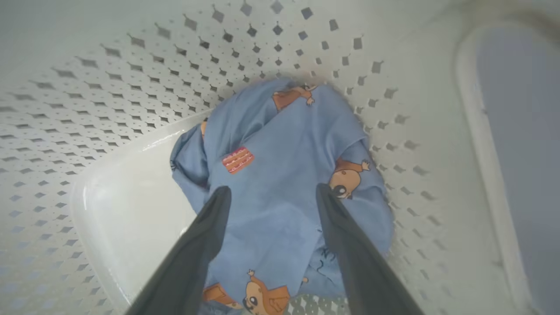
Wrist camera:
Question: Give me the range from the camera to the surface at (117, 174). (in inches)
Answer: Looks like 7.0 in.

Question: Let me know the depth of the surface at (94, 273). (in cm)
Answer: About 19.0 cm from the camera.

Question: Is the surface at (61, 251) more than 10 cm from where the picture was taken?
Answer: Yep.

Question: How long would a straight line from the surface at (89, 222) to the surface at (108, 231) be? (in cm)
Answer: 2.0 cm or so.

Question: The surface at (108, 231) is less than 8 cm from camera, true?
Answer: Nope.

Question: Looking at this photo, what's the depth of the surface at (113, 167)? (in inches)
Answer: 6.9 in or so.

